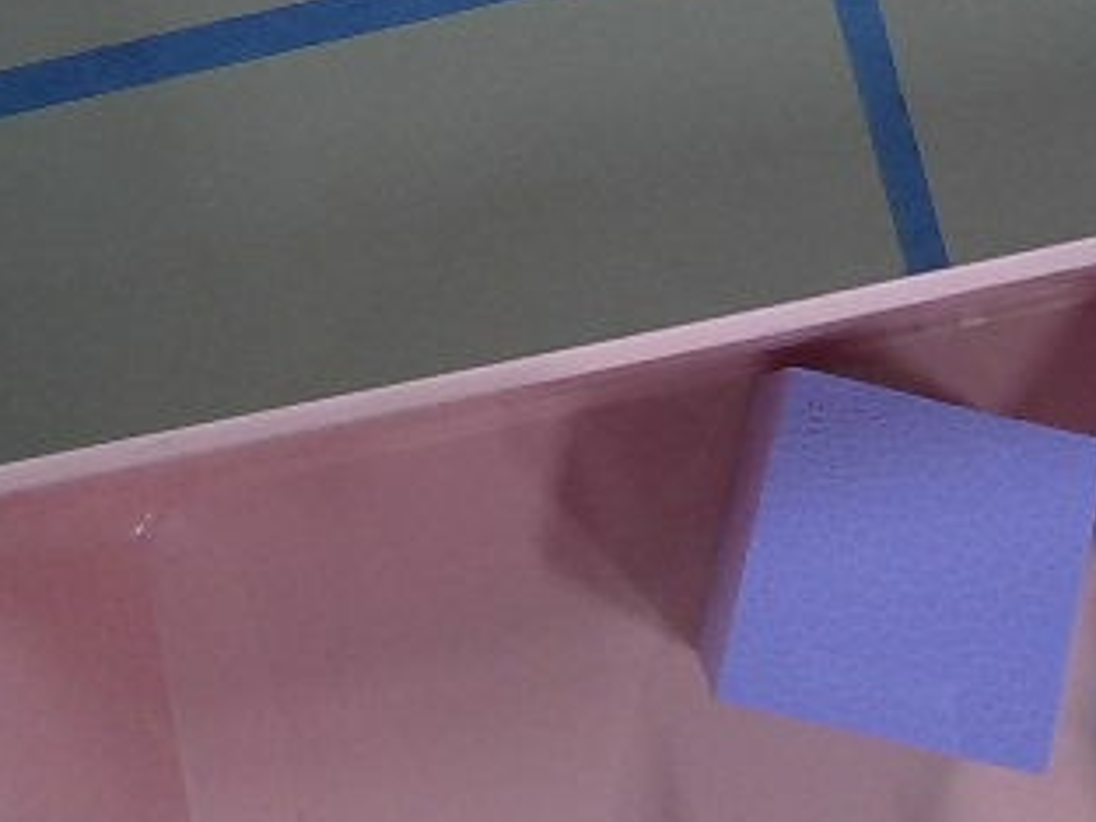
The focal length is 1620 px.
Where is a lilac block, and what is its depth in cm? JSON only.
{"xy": [908, 547], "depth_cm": 29.7}
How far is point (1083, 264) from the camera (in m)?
0.265
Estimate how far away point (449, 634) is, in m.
0.345
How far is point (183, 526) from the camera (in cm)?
34.2
